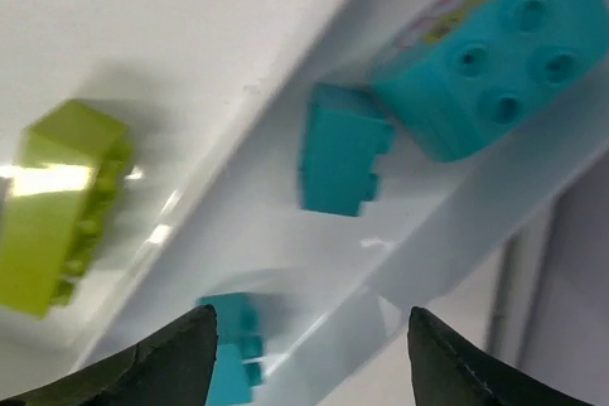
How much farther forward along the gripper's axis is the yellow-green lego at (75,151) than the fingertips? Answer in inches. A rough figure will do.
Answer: 1 in
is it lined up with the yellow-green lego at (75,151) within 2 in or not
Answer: no
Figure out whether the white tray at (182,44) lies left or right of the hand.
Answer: left
